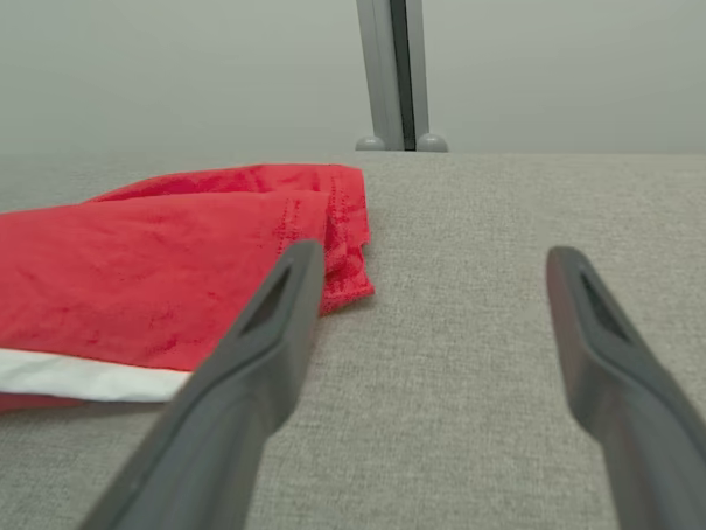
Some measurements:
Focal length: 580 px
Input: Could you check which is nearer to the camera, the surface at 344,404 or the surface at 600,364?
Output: The surface at 600,364
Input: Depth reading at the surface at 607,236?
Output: 10.9 inches
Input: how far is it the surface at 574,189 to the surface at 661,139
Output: 15.4 inches
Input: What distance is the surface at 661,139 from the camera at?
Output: 24.6 inches
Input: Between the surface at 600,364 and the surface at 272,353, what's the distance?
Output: 1.8 inches
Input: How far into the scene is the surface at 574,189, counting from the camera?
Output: 12.8 inches
